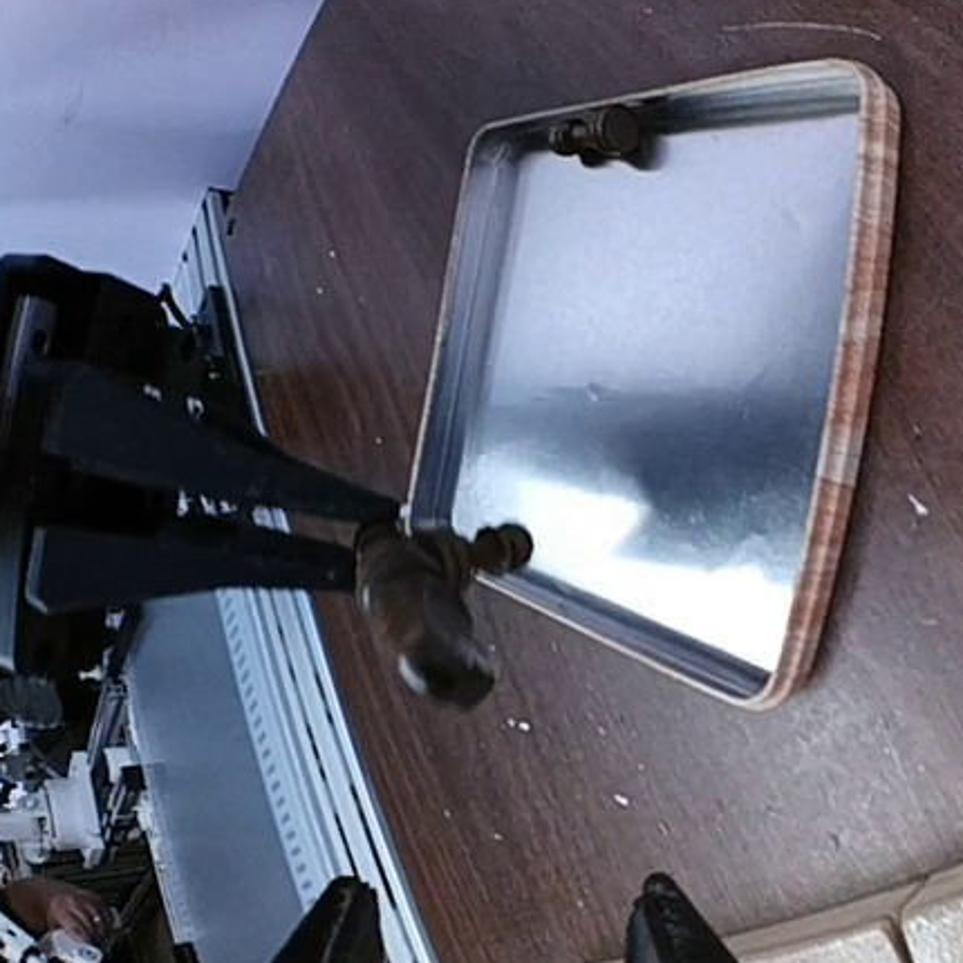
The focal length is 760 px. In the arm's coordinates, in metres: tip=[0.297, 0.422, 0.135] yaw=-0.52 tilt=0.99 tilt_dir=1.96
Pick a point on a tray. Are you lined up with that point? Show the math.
Tray: at (652, 363)
Where the gripper would land if lowered vertically: (869, 754)
Gap right in the picture ≈ -0.061 m
Gap up in the picture ≈ 0.111 m
Picture right, in the arm's axes = (cos(yaw), sin(yaw)) = (cos(-0.52), sin(-0.52)) = (0.868, -0.497)
Picture up, in the arm's axes = (-sin(yaw), cos(yaw)) = (0.497, 0.868)
Move = gap right × picture right + gap up × picture up = -0.061 × (0.868, -0.497) + 0.111 × (0.497, 0.868) = (0.002, 0.127) m
New position = tip + move = (0.297, 0.422) + (0.002, 0.127) = (0.299, 0.549) m
Length of the move = √(0.002² + 0.127²) = 0.127 m
Lined up (within 0.02 m)? 0.127 ≥ 0.02, so no
